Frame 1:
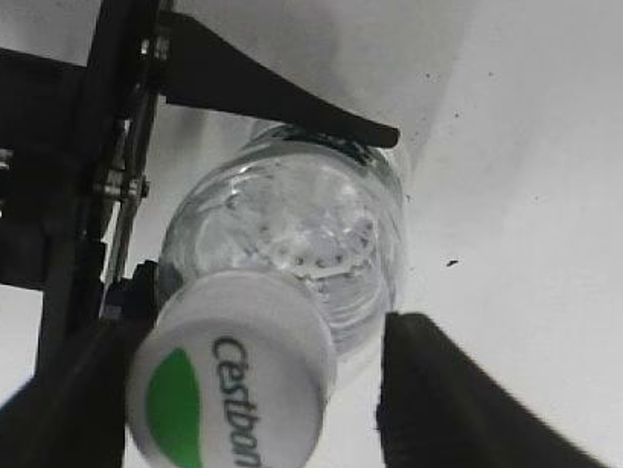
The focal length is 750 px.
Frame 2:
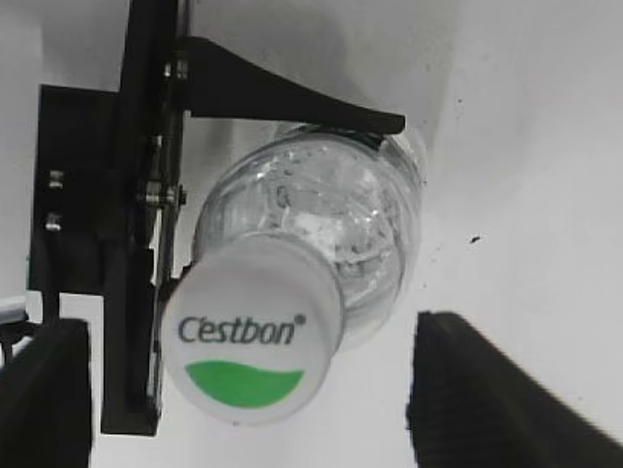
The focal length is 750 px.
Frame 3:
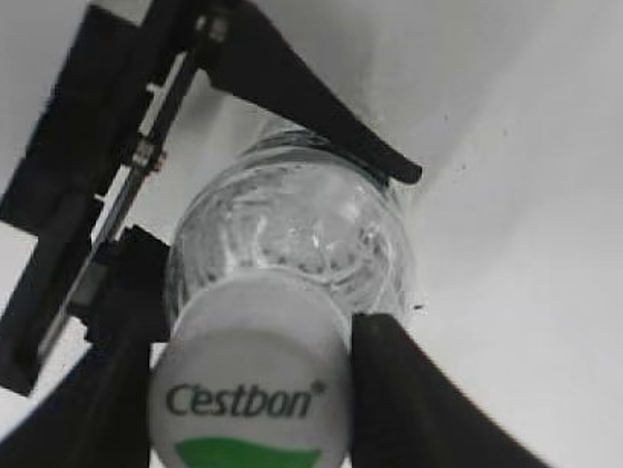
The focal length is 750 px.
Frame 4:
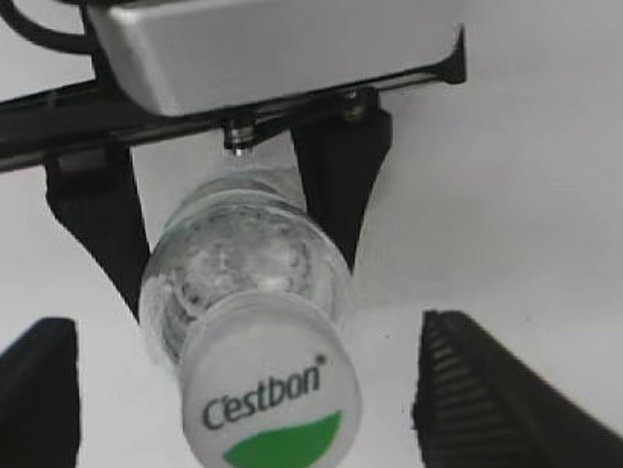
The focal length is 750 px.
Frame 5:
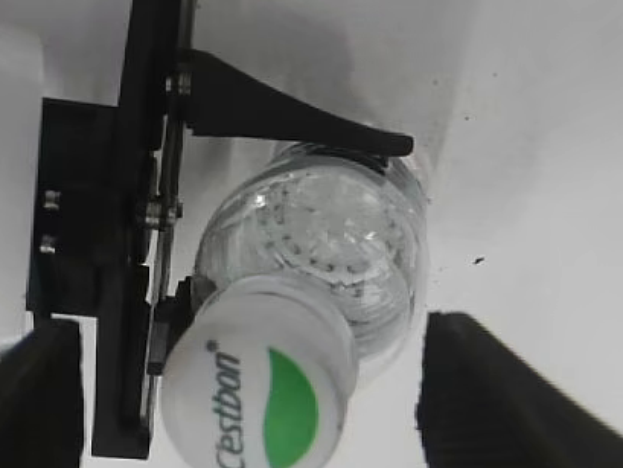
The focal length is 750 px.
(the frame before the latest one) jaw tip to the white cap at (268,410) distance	7mm.
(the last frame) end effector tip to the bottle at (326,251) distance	55mm.
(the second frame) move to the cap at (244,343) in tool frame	Left 2mm / up 2mm / forward 5mm.
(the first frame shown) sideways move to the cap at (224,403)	Left 4mm.
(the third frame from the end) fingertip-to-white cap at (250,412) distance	21mm.
